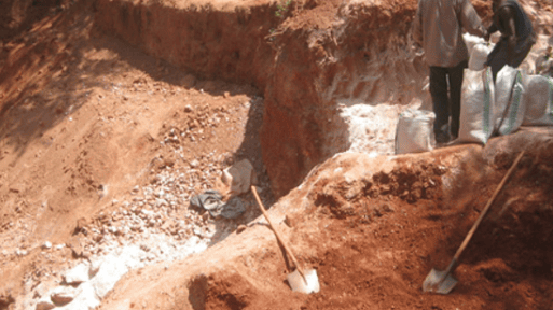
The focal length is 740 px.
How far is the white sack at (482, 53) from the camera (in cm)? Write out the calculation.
Edge pixels: (483, 40), (471, 70)
Actual size ≈ 25.9 cm
Size in the image = √((483 − 471)² + (70 − 40)²) = 32 px
Distance from the camera = focal length × actual size / size in the image = 740 × 25.9 / 32 = 598.9 cm
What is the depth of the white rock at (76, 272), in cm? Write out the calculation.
Edge pixels: (62, 280), (90, 269)
Actual size ≈ 30.7 cm
Size in the image = √((90 − 62)² + (280 − 269)²) = 30 px
Distance from the camera = focal length × actual size / size in the image = 740 × 30.7 / 30 = 757.3 cm
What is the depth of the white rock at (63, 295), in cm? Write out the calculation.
Edge pixels: (49, 295), (76, 295)
Actual size ≈ 26.1 cm
Size in the image = 76 − 49 = 27 px
Distance from the camera = focal length × actual size / size in the image = 740 × 26.1 / 27 = 715.3 cm
